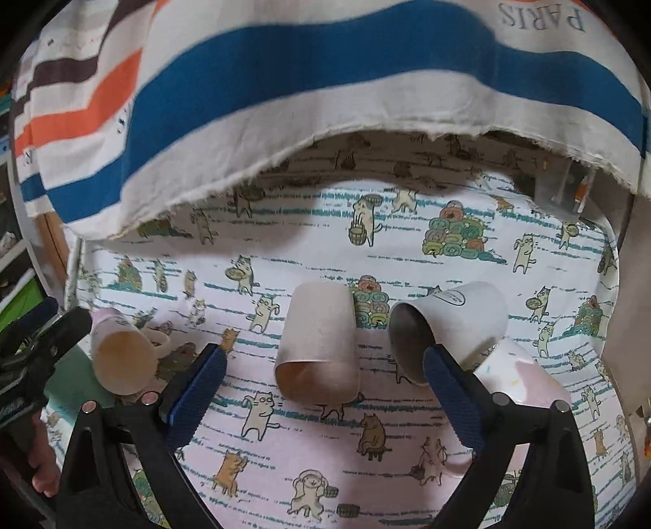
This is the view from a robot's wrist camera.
Input: Based on this photo, what's the distance between the surface at 211,415 and the surface at 179,323? Roughly is fine.
Output: Approximately 15 cm
Input: If I'm looking through this camera, how far away is the surface at 240,425? Roughly is fine.
Output: Approximately 19 cm
Input: How far off is the surface at 145,376 from whoever took this picture? Roughly is fine.
Output: Approximately 21 cm
Input: Estimate the real-world distance between the surface at 441,234 and the surface at 145,376. Roughly is fine.
Output: Approximately 36 cm
Input: I need to know which is nearer the camera, the surface at 403,448 or the surface at 179,323.
Output: The surface at 403,448
Input: Compute the norm of the vector from the surface at 240,425 to the surface at 403,448. Roughly is fine.
Output: Approximately 14 cm
